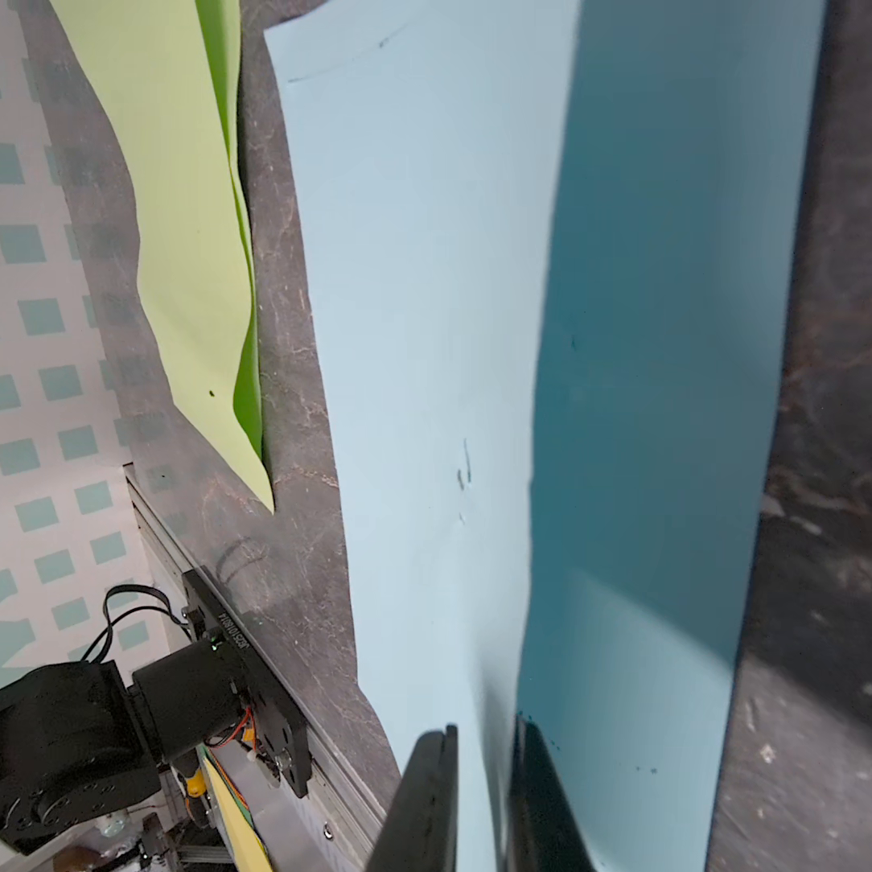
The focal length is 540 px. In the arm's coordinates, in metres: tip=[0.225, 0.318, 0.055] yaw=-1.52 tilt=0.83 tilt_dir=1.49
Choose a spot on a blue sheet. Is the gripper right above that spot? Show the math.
Blue sheet: pixel (615, 413)
Going straight down, the gripper lands at: (620, 652)
Gap right in the image ≈ -0.006 m
Gap up in the image ≈ 0.051 m
Image right, in the arm's axes = (cos(yaw), sin(yaw)) = (cos(-1.52), sin(-1.52)) = (0.051, -0.999)
Image up, in the arm's axes = (-sin(yaw), cos(yaw)) = (0.999, 0.051)
Move = gap right × image right + gap up × image up = -0.006 × (0.051, -0.999) + 0.051 × (0.999, 0.051) = (0.051, 0.009) m
Target = tip + move = (0.225, 0.318) + (0.051, 0.009) = (0.276, 0.327) m
Length of the move = √(0.051² + 0.009²) = 0.052 m
Lined up (within 0.02 m)? 0.052 ≥ 0.02, so no
